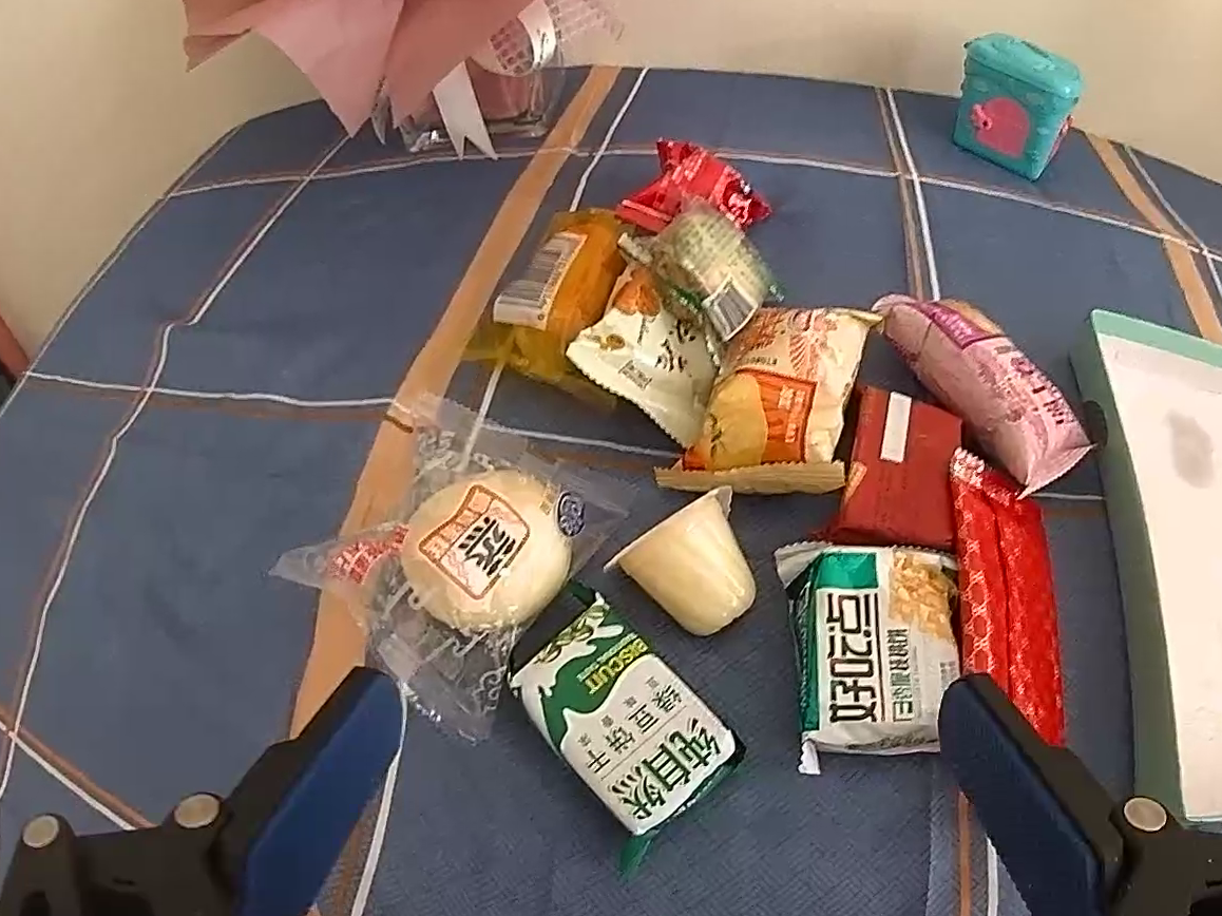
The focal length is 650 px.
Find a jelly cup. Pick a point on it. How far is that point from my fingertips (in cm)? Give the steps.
Where the fingertips would meet: pixel (662, 652), depth ≈ 13.1 cm
Jelly cup: pixel (690, 566), depth ≈ 19.4 cm
Forward = object depth − fingertip depth = 19.4 − 13.1 = 6.3 cm
Right of the fingertips ≈ 0.8 cm
Down from the fingertips ≈ -1.0 cm
Straight-line distance = √(forward² + right² + down²) = √(6.3² + 0.8² + (-1.0)²) = 6.4 cm
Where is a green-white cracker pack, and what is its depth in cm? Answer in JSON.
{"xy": [875, 647], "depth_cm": 18.2}
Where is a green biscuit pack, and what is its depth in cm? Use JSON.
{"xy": [627, 717], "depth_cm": 17.4}
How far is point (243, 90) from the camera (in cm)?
46.8
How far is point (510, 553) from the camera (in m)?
0.184
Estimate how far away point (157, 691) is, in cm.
19.6
